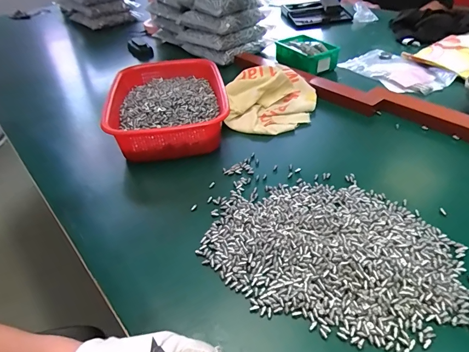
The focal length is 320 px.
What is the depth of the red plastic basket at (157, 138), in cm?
61.6
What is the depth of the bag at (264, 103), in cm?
65.2
